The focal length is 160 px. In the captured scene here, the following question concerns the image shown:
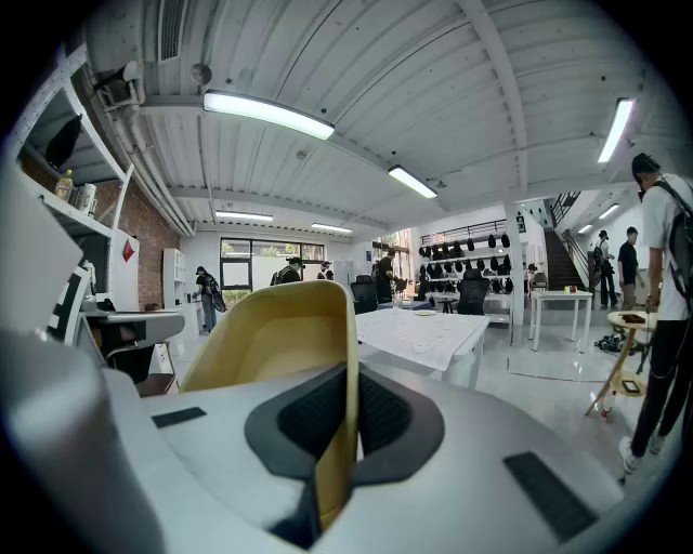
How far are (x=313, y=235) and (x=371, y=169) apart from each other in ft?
12.30

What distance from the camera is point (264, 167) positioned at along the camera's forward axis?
214.0cm

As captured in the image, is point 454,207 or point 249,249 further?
point 249,249

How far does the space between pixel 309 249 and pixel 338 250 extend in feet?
3.67

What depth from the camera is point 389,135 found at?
67.56 inches

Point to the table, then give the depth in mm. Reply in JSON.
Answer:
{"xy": [421, 334], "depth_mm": 669}

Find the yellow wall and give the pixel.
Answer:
[284,345]

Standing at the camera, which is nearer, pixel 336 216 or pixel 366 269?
pixel 336 216

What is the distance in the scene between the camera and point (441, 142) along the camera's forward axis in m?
1.72

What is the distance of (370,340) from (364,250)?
631.2 cm

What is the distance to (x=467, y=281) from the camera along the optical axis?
7.234ft

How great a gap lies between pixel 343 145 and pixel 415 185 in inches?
51.69

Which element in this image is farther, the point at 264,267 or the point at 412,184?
the point at 264,267

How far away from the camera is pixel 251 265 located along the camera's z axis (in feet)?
15.71

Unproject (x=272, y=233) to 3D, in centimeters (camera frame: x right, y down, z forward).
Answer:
(-250.7, -157.2, 492.6)

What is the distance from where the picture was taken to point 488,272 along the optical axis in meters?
2.79

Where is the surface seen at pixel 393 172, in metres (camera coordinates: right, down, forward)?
(0.624, -1.542, 2.027)

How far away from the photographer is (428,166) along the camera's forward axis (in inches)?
90.54

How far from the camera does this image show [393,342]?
0.62 m
